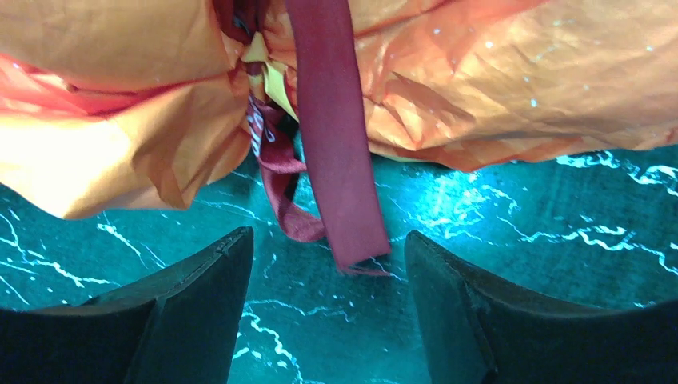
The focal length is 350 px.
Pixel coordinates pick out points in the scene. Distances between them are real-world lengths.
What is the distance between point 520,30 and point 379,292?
0.13m

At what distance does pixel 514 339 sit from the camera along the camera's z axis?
0.06 metres

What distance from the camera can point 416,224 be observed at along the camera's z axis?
6.89 inches

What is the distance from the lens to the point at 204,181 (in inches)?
5.43

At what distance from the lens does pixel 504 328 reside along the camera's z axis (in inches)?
2.55

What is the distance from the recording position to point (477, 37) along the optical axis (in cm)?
9.7

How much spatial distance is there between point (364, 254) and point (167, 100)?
0.342 feet

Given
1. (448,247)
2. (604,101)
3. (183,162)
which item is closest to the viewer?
(604,101)

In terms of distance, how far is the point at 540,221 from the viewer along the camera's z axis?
0.17 meters

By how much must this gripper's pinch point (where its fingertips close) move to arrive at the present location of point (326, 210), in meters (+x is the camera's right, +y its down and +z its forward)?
(0.000, -0.011, 0.001)

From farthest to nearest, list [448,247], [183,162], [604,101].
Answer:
[448,247] > [183,162] > [604,101]

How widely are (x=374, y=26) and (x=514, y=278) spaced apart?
139 mm

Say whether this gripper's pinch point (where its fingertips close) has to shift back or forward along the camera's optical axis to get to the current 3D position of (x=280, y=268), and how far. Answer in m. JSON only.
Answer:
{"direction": "forward", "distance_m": 0.029}

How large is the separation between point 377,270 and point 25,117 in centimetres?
15.0

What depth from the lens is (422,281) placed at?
121mm

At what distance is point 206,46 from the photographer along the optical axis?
0.338ft

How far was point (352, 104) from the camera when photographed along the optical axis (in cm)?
12.7

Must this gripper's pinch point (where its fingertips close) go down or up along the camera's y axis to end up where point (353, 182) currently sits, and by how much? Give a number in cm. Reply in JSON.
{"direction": "up", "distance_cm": 2.3}

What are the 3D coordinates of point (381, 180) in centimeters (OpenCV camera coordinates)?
(2.5, -0.8, 17.5)

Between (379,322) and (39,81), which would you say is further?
(379,322)

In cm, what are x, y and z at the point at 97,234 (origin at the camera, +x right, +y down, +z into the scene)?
(-12.5, 2.1, 18.2)

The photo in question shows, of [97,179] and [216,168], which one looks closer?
[97,179]

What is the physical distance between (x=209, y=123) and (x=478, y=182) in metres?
0.13

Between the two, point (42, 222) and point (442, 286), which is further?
point (42, 222)

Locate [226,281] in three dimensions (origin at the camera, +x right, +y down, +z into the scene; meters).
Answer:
(-0.035, 0.028, 0.113)

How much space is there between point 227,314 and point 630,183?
7.76 inches

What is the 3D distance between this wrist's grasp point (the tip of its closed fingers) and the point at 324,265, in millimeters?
34
